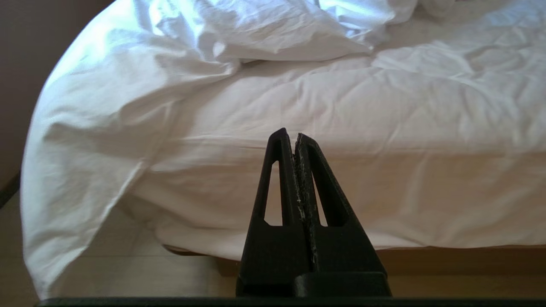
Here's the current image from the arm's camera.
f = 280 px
Between the spot at (x=418, y=286) and the spot at (x=337, y=136), the lens is nearest to the spot at (x=337, y=136).
The z-distance from the camera to the spot at (x=400, y=134) is 40.2 cm.
Measured from the camera, the farther of the spot at (x=460, y=146) and the spot at (x=389, y=12) is the spot at (x=389, y=12).
The estimated distance from the spot at (x=418, y=286) to the spot at (x=404, y=286) is 3.8 cm.
Between the spot at (x=62, y=150) and the spot at (x=404, y=286), the greater distance from the camera belongs to the spot at (x=404, y=286).
